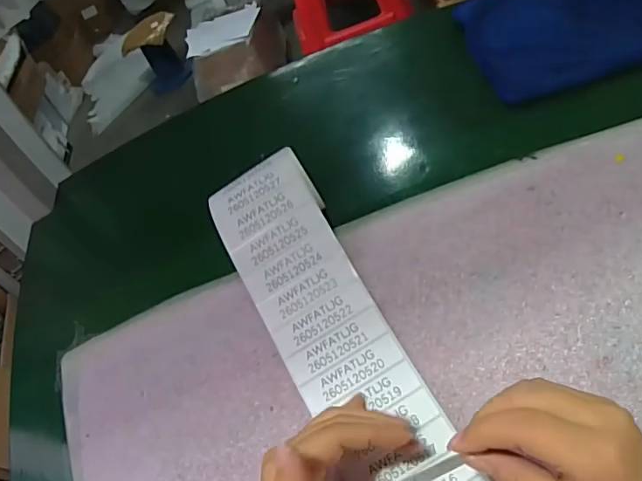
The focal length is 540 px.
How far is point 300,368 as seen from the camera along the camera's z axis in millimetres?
360

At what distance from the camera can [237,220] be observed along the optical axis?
1.334 feet

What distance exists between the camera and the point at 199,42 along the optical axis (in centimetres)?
189.1

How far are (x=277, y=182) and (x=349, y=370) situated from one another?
150 millimetres

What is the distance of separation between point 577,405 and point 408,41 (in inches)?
17.38

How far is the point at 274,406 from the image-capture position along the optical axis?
35.7 centimetres

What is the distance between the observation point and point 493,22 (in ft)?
1.588

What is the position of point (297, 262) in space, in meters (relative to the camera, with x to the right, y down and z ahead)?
(-0.017, 0.015, 0.387)

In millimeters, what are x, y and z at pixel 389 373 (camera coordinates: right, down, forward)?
(41, 84, 335)

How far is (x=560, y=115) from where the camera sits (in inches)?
16.20

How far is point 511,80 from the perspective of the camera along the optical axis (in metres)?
0.436

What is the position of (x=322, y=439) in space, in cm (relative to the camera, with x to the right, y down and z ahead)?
(-0.4, 9.6, 25.4)

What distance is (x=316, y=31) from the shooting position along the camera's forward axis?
5.665ft

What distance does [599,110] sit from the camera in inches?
15.79
